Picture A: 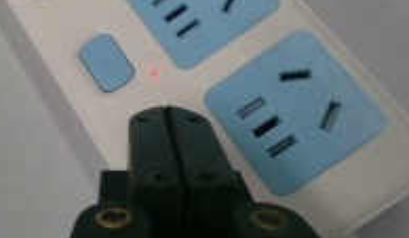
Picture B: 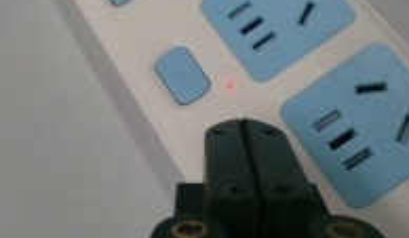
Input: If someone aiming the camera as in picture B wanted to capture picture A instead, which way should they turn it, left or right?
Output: right
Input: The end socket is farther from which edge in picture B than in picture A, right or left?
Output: left
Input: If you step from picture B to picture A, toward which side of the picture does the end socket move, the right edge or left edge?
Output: left edge
